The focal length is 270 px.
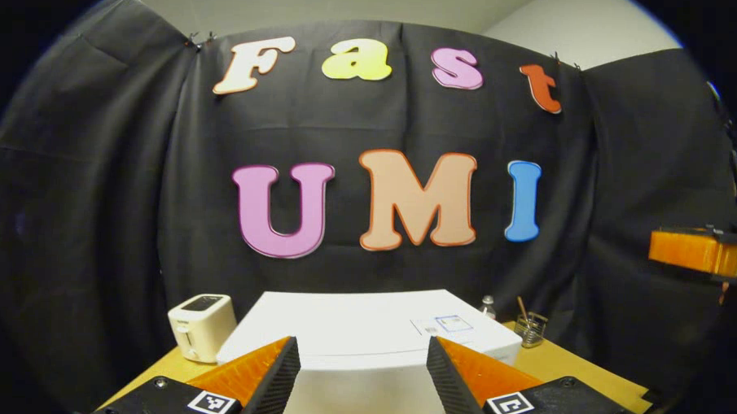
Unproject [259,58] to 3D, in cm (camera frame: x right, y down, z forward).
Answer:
(-38.3, -62.1, 74.1)

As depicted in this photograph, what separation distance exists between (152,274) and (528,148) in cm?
138.3

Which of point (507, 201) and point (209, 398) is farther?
point (507, 201)

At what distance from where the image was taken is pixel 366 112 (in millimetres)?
732

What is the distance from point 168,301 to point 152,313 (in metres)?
0.090

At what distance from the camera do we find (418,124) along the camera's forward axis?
0.737 m

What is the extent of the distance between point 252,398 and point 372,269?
2.111 ft

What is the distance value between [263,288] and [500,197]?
80.0 centimetres

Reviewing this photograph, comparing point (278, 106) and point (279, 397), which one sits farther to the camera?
point (278, 106)

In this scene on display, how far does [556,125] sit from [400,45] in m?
0.676

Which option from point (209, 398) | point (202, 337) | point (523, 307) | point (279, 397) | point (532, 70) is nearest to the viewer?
point (209, 398)

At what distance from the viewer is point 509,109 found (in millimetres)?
761

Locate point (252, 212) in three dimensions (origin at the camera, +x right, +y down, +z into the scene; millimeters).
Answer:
(-333, 14, 695)

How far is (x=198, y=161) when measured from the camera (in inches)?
27.88

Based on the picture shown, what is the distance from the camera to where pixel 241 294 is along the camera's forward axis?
715mm

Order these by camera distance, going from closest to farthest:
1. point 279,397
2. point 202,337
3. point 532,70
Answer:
point 279,397, point 202,337, point 532,70

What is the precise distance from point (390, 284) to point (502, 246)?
1.260 feet

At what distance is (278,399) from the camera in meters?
0.083

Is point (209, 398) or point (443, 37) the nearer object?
point (209, 398)

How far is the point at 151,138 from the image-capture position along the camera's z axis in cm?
62.9

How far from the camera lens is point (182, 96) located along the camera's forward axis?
71.8 cm

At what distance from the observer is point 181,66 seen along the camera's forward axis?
27.19 inches

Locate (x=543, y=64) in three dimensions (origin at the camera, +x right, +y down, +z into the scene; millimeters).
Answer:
(774, -739, 788)
